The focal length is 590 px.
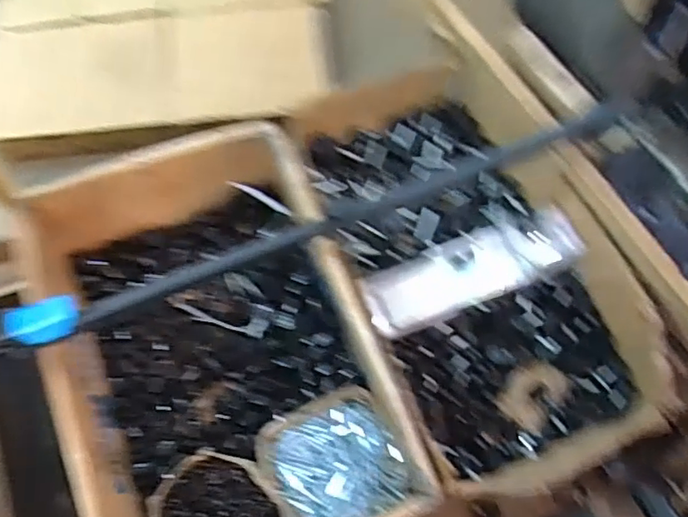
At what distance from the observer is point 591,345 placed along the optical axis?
795 millimetres

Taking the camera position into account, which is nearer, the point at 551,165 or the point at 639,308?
the point at 639,308

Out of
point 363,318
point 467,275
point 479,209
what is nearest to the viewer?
point 363,318

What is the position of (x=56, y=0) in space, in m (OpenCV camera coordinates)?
(-0.893, -0.795, 1.924)

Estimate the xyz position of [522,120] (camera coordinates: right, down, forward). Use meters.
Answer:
(0.250, -0.191, 0.851)

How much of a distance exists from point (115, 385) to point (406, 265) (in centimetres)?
43.3

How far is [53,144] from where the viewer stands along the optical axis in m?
1.585

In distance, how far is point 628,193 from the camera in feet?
2.512

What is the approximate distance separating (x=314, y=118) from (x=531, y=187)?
0.351 m

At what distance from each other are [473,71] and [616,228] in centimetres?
32.8

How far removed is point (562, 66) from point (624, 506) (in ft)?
2.039

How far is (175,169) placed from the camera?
0.769 meters

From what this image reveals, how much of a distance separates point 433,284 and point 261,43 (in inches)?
53.42

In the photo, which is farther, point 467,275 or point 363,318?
point 467,275

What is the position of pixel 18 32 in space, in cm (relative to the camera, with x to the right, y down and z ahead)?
(-94.7, -64.9, 179.1)

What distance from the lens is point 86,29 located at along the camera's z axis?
1.853 metres

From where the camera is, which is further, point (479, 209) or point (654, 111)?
point (479, 209)

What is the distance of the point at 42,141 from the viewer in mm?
1606

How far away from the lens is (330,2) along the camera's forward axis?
2.025 metres

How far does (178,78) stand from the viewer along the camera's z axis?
1924mm

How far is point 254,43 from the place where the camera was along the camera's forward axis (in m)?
1.900

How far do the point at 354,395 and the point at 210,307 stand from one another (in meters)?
0.244

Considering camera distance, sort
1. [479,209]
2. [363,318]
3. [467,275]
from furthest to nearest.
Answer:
[479,209] > [467,275] > [363,318]
